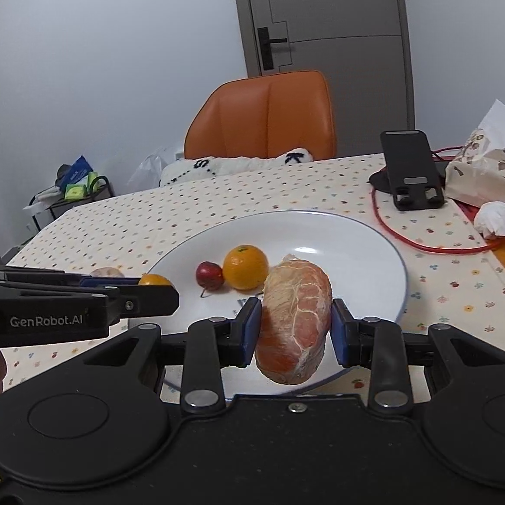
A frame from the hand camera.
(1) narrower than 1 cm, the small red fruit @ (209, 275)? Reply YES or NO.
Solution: NO
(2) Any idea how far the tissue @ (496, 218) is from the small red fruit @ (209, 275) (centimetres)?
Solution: About 27.4 cm
